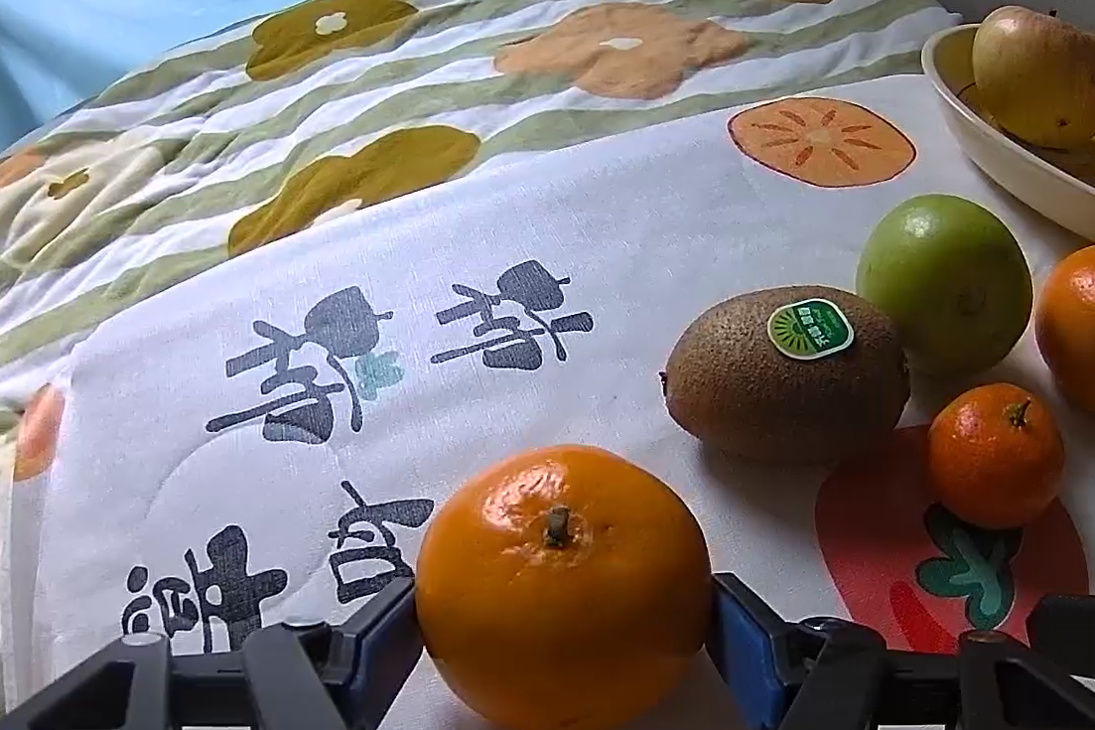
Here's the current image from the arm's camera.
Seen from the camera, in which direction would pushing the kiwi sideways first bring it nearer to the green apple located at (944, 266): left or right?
Right.
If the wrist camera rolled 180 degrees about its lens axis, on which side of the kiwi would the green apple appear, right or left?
Left.
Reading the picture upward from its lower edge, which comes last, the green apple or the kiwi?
The green apple.
